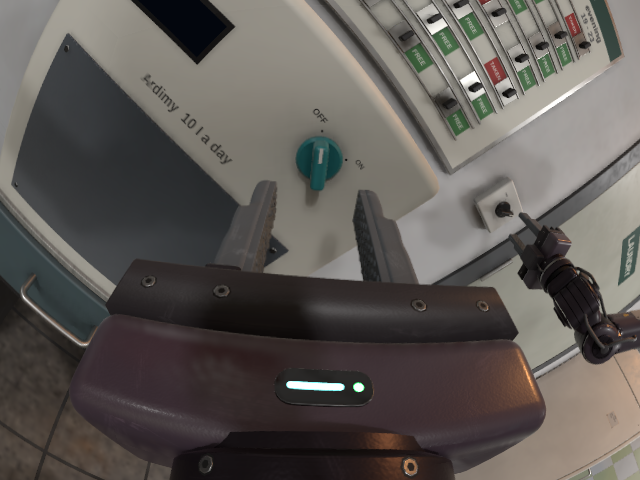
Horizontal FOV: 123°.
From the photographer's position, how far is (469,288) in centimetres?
8.1

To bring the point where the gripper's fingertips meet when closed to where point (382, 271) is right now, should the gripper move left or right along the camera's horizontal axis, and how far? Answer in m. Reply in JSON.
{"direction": "right", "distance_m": 0.024}

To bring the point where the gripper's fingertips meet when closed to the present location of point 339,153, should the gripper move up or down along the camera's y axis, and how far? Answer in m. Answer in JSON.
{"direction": "up", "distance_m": 0.040}

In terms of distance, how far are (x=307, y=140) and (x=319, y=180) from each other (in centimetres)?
3.1

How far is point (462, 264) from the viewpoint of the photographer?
69.9cm

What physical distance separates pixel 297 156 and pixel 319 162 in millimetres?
25

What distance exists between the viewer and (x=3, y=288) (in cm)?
39.5

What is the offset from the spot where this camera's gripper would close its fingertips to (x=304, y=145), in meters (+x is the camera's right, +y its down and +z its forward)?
(-0.009, -0.044, 0.039)

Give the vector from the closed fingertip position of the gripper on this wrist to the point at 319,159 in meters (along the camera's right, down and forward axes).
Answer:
(0.002, -0.030, 0.025)

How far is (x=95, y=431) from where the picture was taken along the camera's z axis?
0.558 m

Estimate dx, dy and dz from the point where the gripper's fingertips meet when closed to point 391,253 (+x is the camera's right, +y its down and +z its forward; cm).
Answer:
(2.9, 2.7, -5.1)

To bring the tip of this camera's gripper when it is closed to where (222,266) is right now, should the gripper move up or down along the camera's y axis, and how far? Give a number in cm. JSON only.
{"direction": "down", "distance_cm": 3.0}

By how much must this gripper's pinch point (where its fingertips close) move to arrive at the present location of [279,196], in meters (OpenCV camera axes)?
(-0.030, -0.013, 0.071)

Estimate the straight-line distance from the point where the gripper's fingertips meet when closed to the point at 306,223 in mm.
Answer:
87

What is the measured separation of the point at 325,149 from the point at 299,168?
3.3 centimetres

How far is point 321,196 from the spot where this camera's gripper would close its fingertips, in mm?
73

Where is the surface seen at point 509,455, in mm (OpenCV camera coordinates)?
(934, 1063, 992)

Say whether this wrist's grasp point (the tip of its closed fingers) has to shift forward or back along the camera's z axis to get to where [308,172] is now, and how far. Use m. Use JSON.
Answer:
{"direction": "forward", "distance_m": 0.050}

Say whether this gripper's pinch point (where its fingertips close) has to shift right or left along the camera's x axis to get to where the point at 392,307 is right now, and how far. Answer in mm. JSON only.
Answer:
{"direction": "right", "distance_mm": 20}

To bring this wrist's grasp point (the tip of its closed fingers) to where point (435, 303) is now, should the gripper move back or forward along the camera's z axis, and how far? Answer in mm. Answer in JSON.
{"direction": "back", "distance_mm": 87}
